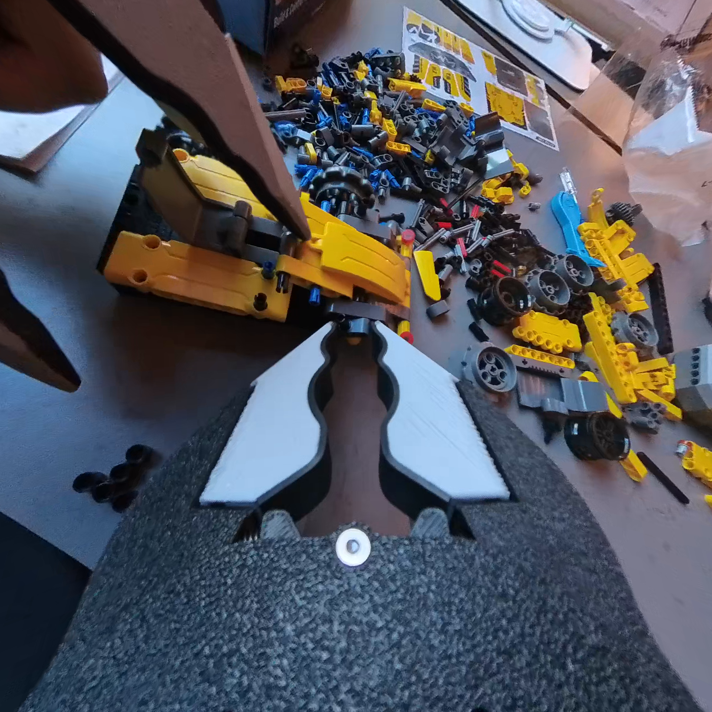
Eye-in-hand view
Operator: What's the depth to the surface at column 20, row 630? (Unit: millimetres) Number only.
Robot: 112
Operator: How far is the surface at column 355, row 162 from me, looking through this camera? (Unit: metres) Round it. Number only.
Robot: 0.22
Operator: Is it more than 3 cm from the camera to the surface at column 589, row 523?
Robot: yes
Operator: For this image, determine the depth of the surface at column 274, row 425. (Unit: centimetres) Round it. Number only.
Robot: 8
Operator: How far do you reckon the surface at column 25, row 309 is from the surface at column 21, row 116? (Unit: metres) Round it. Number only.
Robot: 0.15
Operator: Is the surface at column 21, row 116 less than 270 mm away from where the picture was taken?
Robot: yes
